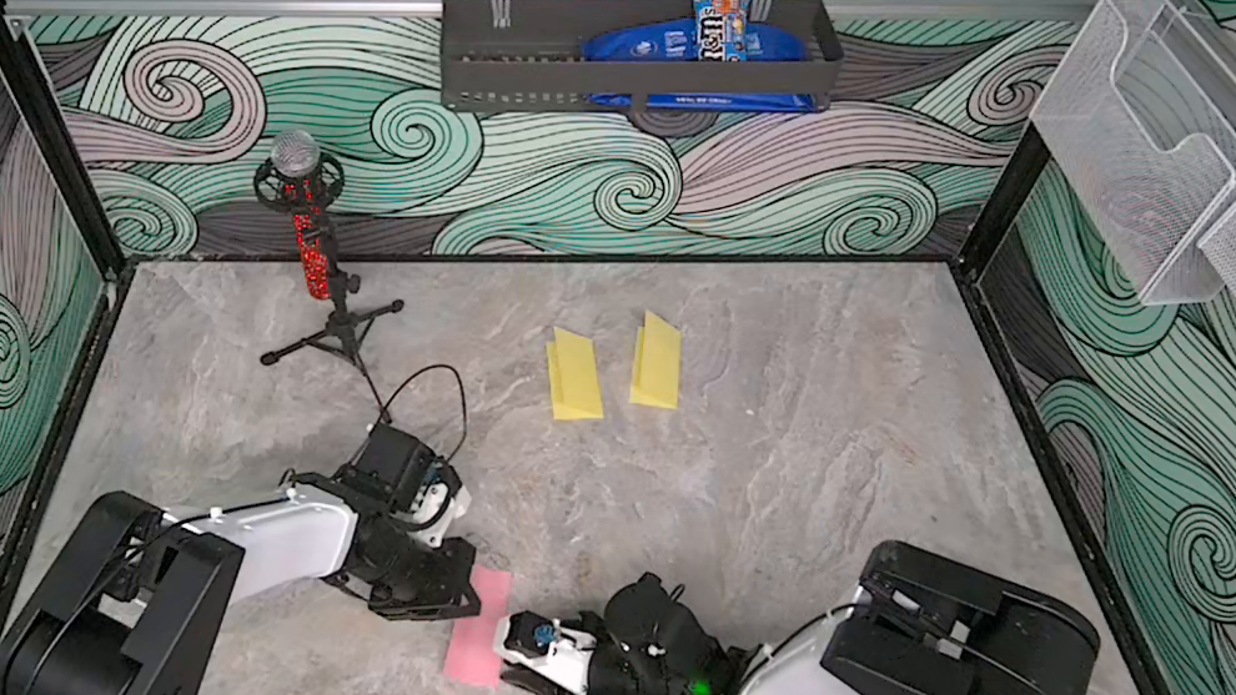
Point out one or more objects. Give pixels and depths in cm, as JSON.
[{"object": "black tripod mic stand", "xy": [310, 181], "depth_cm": 97.7}]
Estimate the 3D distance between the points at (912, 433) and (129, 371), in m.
0.94
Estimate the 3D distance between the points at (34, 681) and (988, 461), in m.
0.97
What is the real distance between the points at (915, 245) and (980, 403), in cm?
27.2
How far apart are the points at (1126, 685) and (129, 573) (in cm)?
90.6
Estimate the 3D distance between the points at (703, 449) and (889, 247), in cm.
45.9
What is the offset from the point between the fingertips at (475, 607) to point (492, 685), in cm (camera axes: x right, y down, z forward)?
1.8, 5.9, -5.3
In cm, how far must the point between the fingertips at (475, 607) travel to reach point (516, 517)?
11.4
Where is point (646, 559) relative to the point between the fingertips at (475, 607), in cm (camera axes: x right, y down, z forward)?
17.9, -3.7, 4.4
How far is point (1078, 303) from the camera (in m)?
1.06
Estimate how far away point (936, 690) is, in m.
0.48
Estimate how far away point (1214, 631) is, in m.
0.86
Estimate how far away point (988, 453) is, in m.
1.04
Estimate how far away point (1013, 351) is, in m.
1.20
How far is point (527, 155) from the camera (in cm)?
115.1
